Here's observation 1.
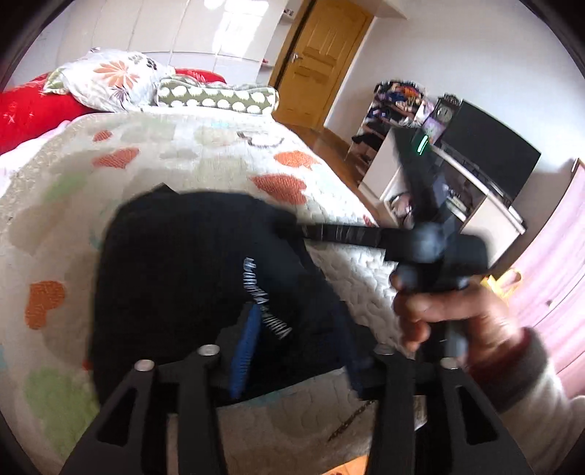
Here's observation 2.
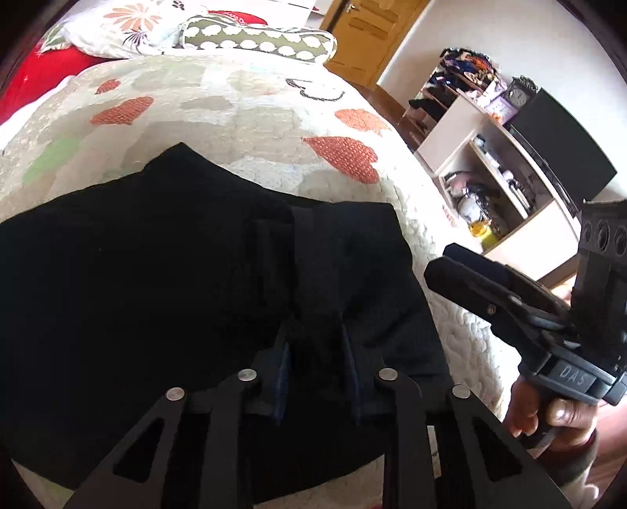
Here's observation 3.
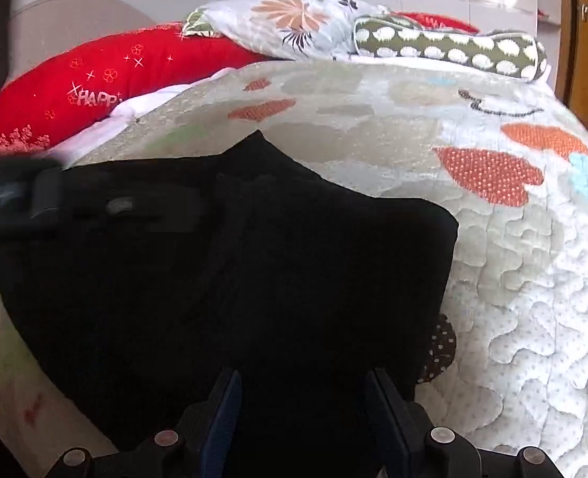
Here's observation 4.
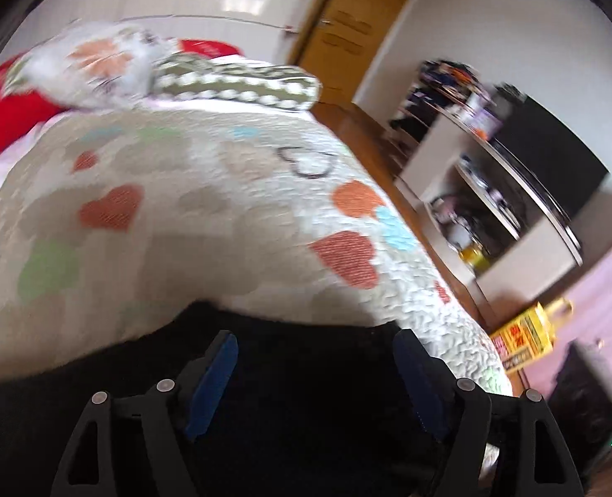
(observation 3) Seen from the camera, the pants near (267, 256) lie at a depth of 16.3 centimetres.
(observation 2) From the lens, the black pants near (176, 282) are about 11.4 centimetres away.
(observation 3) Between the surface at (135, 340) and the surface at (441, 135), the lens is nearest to the surface at (135, 340).
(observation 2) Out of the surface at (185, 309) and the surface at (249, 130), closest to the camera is the surface at (185, 309).
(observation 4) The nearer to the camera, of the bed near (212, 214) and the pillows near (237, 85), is the bed.
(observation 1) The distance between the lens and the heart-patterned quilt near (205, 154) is 35.4 centimetres.
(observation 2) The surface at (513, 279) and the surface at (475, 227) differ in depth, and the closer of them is the surface at (513, 279).
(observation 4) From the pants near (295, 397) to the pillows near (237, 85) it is 62.2 centimetres.
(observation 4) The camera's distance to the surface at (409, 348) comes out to 8.8 centimetres.
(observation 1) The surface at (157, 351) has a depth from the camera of 12.0 centimetres.
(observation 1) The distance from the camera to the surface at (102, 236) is 17.4 centimetres.
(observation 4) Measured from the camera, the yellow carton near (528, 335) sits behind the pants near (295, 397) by 68.2 centimetres.
